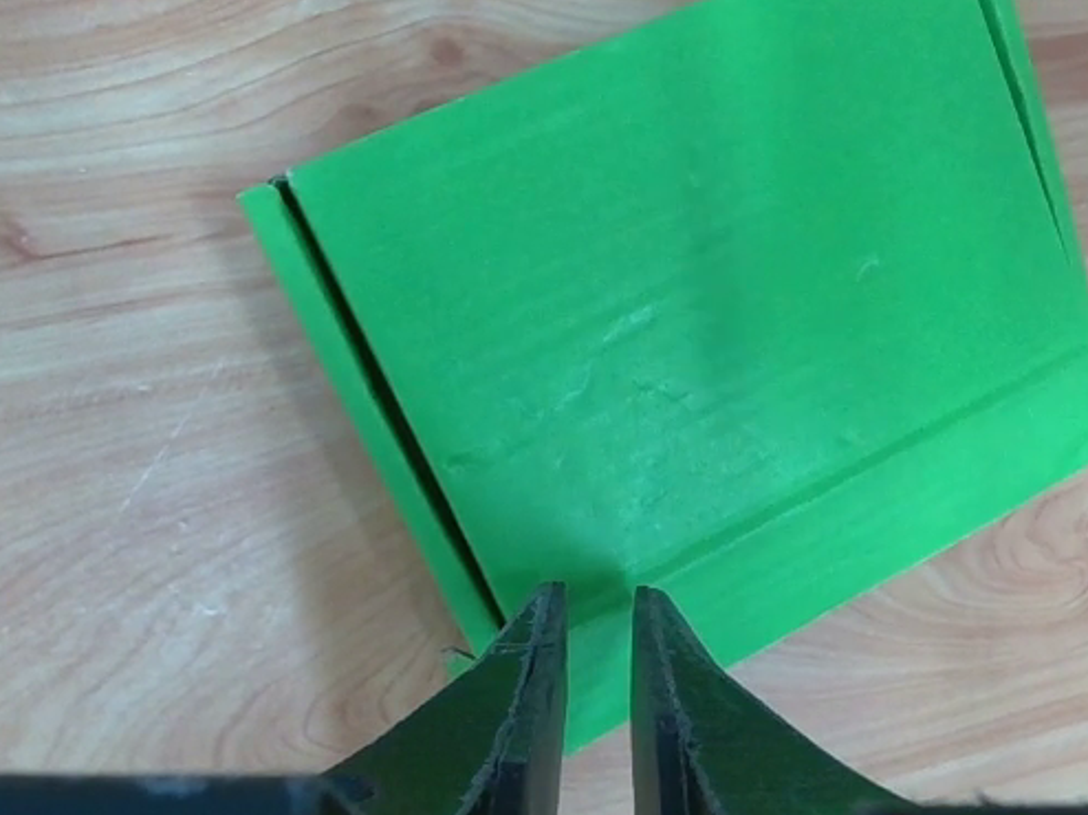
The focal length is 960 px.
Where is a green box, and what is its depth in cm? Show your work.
Location: (688, 278)
Opposite edges: (388, 481), (1052, 149)
Size in pixels = √((1052 − 388)² + (481 − 149)²) = 742 px
Actual size ≈ 12.7 cm
Depth = focal length × actual size / size in pixels = 960 × 12.7 / 742 = 16.4 cm
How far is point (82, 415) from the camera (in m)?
0.157
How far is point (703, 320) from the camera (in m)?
0.153
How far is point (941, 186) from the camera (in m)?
0.161
